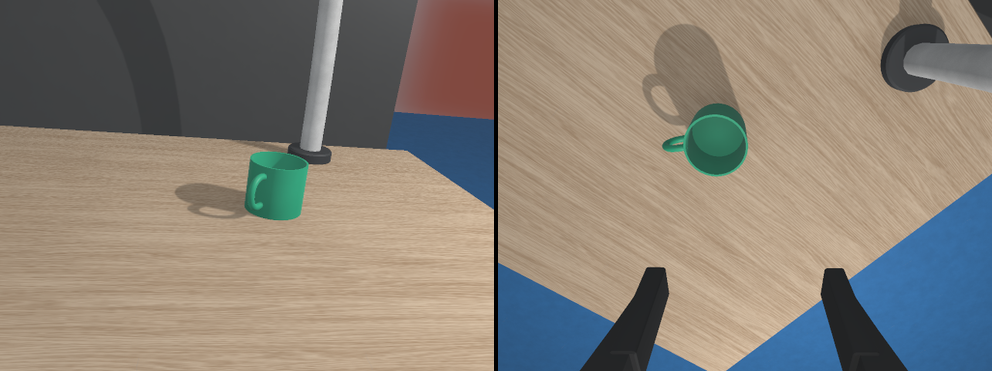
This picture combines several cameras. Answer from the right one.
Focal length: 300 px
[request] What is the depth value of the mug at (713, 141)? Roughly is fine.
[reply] 48 centimeters
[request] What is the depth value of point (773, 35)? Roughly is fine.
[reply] 42 centimeters
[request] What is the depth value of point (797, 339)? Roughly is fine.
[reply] 184 centimeters
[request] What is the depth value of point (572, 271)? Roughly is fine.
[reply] 59 centimeters
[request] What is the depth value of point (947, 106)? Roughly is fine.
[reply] 47 centimeters
